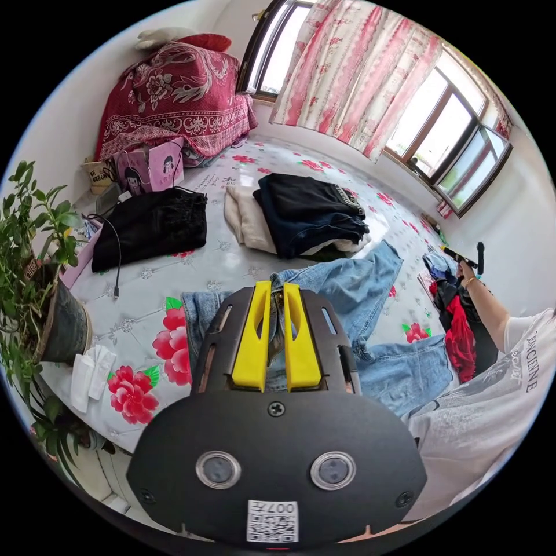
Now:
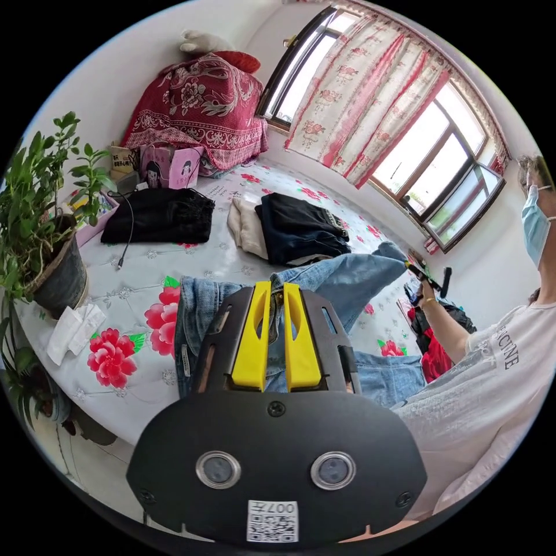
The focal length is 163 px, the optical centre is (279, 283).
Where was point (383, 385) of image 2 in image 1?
[409, 374]
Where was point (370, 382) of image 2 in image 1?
[397, 374]
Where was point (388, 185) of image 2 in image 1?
[393, 147]
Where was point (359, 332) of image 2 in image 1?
[384, 320]
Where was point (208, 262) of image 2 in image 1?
[209, 270]
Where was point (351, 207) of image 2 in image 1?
[357, 174]
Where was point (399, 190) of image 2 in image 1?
[405, 152]
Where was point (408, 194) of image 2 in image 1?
[414, 156]
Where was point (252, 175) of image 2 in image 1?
[245, 156]
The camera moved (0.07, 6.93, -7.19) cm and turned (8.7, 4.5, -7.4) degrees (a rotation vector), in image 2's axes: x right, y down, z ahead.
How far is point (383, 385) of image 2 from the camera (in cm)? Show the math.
In image 1: (409, 374)
Lens distortion: too large to triangulate
Estimated depth ≈ 49.2 cm
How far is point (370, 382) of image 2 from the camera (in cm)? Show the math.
In image 1: (397, 374)
Lens distortion: too large to triangulate
Estimated depth ≈ 48.2 cm
